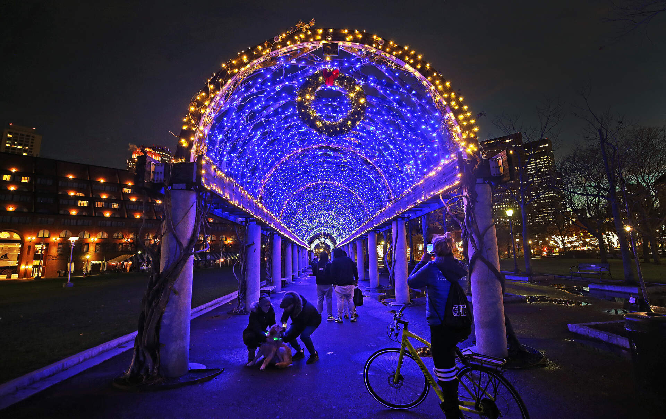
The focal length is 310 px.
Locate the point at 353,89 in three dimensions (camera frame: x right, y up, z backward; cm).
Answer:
(54, 315, -802)

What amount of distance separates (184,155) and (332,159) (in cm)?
1102

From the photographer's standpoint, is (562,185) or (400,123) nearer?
(400,123)

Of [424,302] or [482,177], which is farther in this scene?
[424,302]

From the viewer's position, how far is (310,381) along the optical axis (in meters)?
4.75

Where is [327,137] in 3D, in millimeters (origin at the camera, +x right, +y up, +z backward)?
(-241, 3255, -13773)

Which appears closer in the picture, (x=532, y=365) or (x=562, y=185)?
(x=532, y=365)

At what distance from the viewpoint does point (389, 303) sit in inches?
478

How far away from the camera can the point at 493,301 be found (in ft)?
18.3

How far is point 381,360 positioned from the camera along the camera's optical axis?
3.84 metres

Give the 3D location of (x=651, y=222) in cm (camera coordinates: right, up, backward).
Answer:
(2965, -119, -2855)

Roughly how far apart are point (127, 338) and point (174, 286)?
3.86 metres

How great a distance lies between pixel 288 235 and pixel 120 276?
3234 cm

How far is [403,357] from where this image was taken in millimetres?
3879

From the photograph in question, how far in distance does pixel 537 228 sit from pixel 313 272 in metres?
40.2

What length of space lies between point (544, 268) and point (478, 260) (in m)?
31.6

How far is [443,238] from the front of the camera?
12.2ft

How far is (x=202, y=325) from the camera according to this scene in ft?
29.9

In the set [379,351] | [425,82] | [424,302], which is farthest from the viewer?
[424,302]

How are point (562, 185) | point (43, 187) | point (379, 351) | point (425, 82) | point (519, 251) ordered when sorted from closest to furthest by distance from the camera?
1. point (379, 351)
2. point (425, 82)
3. point (562, 185)
4. point (43, 187)
5. point (519, 251)

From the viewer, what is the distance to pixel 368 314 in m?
10.2

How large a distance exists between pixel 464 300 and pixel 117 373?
19.4ft

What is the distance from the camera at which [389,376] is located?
3963mm
